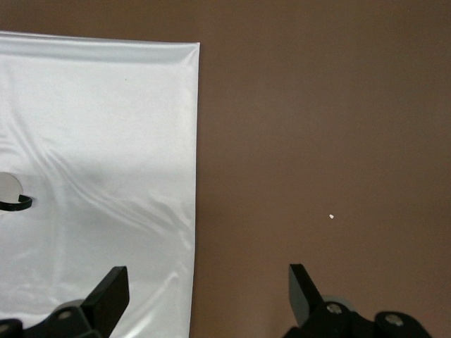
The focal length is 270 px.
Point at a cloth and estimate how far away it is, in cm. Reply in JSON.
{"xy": [99, 113], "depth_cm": 56.2}
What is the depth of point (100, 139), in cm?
56.7
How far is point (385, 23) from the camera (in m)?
0.560
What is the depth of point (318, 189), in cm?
59.3
